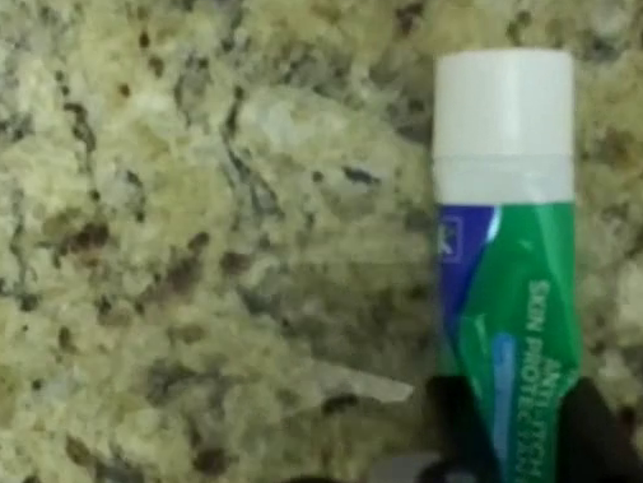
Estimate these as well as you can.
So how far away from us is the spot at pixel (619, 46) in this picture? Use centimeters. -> 18.2 centimeters
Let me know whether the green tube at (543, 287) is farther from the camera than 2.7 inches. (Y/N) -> Y
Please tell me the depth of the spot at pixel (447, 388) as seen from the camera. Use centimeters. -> 15.9 centimeters
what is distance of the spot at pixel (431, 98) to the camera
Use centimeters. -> 18.5 centimeters
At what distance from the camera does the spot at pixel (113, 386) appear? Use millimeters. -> 186 millimeters
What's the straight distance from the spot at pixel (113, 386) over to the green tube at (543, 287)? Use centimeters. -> 8.7 centimeters
